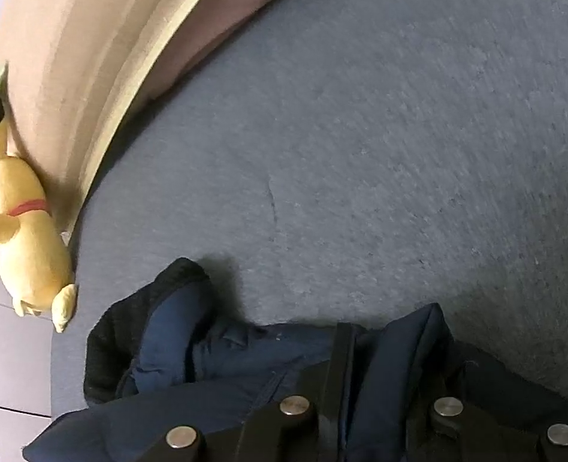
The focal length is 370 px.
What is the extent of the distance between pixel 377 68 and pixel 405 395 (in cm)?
21.1

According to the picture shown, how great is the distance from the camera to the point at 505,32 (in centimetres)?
16.2

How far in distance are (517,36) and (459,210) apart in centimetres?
11.0

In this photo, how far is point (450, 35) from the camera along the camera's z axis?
0.628ft

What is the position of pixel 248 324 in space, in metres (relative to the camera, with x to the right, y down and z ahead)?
(-0.023, 0.057, 0.226)

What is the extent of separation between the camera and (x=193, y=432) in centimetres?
7.5

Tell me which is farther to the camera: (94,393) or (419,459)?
(94,393)

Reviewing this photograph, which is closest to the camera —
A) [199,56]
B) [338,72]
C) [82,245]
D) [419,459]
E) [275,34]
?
[419,459]

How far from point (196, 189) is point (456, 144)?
0.793 ft

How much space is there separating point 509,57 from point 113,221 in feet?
1.65

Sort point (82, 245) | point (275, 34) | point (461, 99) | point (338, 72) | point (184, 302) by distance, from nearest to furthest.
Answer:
1. point (461, 99)
2. point (184, 302)
3. point (338, 72)
4. point (275, 34)
5. point (82, 245)

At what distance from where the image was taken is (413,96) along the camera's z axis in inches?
7.67

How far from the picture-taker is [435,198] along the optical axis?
6.42 inches

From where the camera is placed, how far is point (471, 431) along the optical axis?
0.06m

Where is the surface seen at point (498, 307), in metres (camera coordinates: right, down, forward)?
(0.081, 0.030, 0.124)

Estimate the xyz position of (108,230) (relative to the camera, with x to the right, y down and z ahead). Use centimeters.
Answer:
(-25.8, -0.3, 50.0)

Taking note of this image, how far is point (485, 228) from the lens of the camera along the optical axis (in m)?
0.14

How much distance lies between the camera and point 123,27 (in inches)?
14.94

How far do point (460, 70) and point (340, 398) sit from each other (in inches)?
7.11

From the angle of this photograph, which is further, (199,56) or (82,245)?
(82,245)

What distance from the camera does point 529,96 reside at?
141 mm

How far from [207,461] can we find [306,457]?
22mm

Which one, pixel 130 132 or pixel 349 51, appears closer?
pixel 349 51
